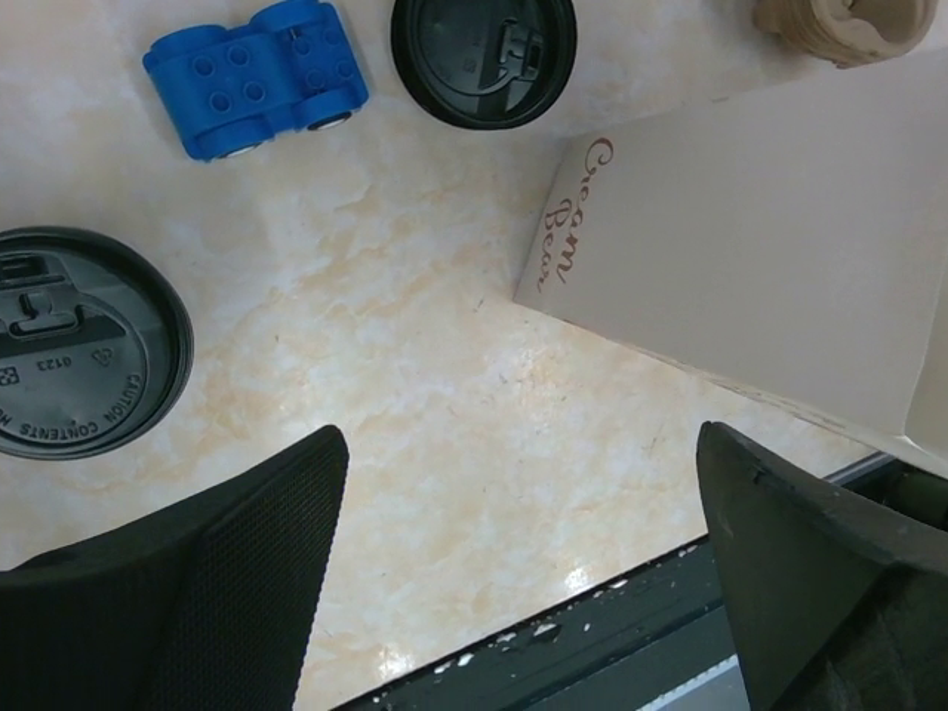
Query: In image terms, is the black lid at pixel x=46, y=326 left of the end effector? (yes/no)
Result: yes
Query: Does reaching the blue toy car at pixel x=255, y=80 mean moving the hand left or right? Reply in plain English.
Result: Aligning the TCP with the blue toy car at pixel x=255, y=80 requires a shift to the left.
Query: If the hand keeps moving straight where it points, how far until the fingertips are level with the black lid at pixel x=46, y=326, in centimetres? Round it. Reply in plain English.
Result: Looking down the gripper's axis, the fingertips are behind the black lid at pixel x=46, y=326 by 8 centimetres.
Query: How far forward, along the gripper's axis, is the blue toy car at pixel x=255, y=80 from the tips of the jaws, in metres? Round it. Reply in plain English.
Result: The along-axis distance from the fingertips to the blue toy car at pixel x=255, y=80 works out to 0.21 metres.
